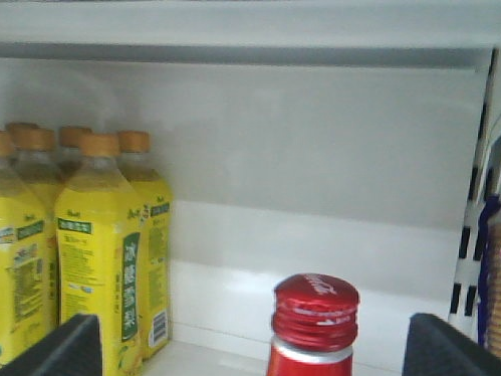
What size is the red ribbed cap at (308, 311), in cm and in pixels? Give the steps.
Real size ≈ 2.5 cm
Edges: (276, 309), (356, 315)
Size in pixels = √((356 − 276)² + (315 − 309)²) = 80 px
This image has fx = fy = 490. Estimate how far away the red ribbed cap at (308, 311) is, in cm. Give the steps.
Distance from the camera = focal length × real size ÷ size in pixels = 490 × 2.5 ÷ 80 = 15.3 cm
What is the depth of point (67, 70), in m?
0.52
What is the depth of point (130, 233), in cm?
41.5
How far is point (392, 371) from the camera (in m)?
0.46
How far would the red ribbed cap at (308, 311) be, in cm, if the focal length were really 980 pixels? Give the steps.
Distance from the camera = focal length × real size ÷ size in pixels = 980 × 2.5 ÷ 80 = 30.6 cm
